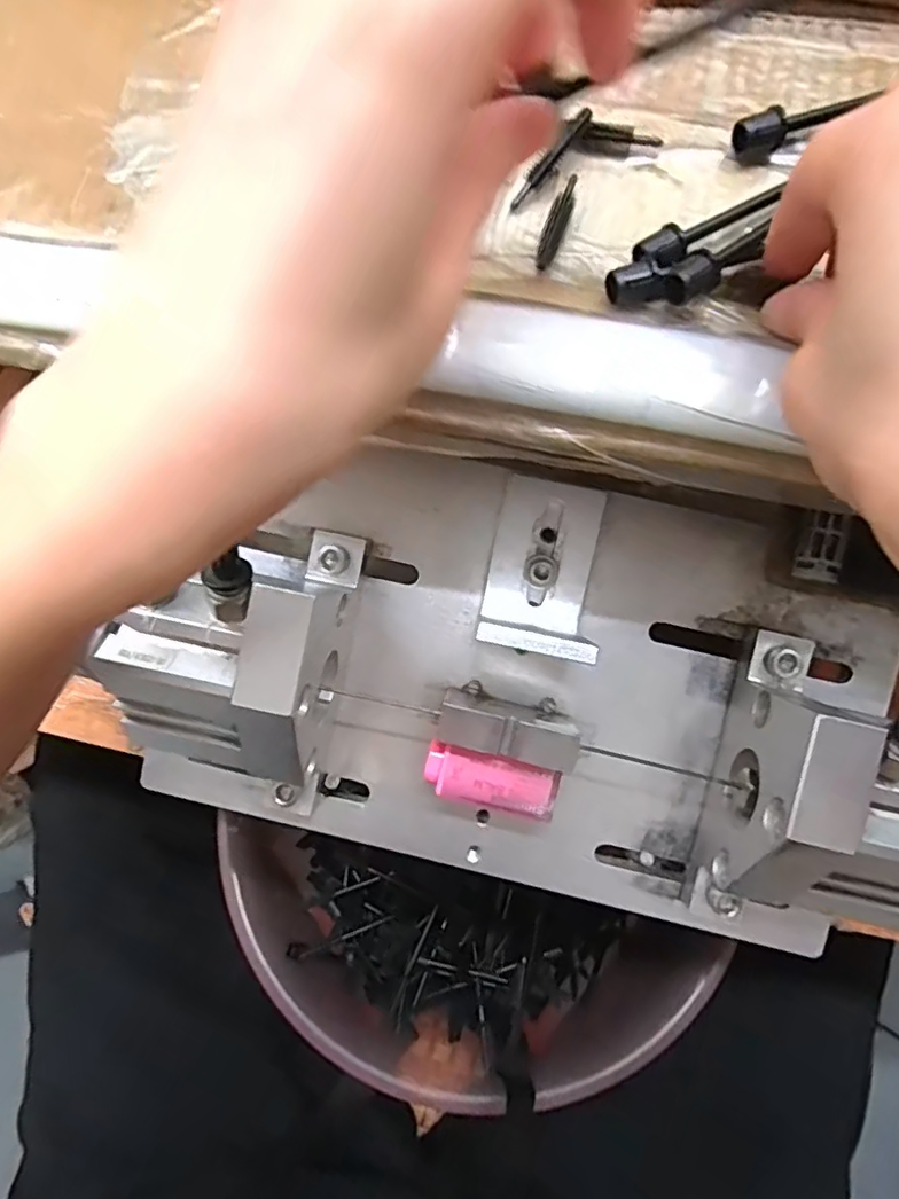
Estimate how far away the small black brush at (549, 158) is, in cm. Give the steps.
Edges: (589, 109), (510, 212)
Real size across the view ≈ 3.8 cm
Apparent size = √((589 − 510)² + (212 − 109)²) = 130 px
Focal length ≈ 670 px
Depth = focal length × real size / apparent size = 670 × 3.8 / 130 = 19.6 cm
